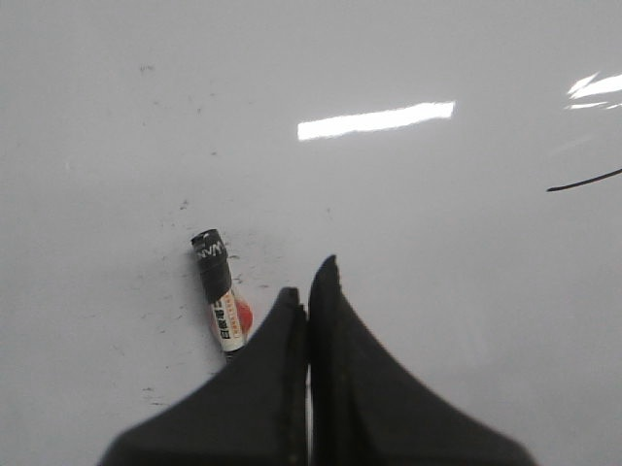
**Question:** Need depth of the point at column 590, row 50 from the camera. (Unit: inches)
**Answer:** 13.3 in.

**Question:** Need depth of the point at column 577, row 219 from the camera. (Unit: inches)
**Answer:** 14.0 in.

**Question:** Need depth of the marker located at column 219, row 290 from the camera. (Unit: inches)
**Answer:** 12.3 in.

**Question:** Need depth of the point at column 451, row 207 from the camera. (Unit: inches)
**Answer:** 13.8 in.

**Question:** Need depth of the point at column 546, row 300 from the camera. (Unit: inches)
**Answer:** 14.3 in.

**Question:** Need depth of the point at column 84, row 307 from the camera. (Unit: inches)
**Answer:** 13.6 in.

